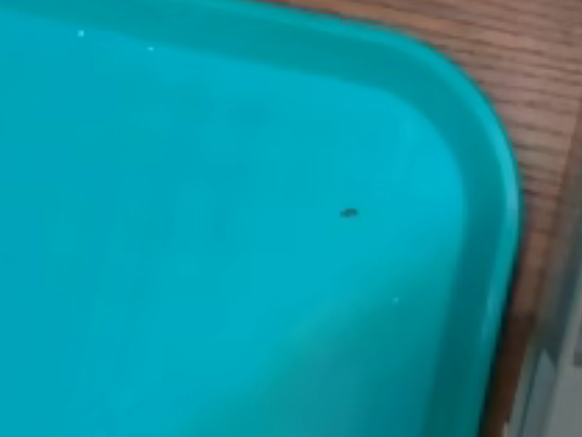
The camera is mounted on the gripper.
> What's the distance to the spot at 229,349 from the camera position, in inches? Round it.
It's roughly 10 inches from the lens.
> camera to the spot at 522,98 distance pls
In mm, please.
240 millimetres.
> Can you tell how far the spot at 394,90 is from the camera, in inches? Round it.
10 inches.
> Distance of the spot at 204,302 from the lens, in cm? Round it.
About 26 centimetres.
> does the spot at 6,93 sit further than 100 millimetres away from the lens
yes
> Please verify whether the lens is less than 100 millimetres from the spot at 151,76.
no
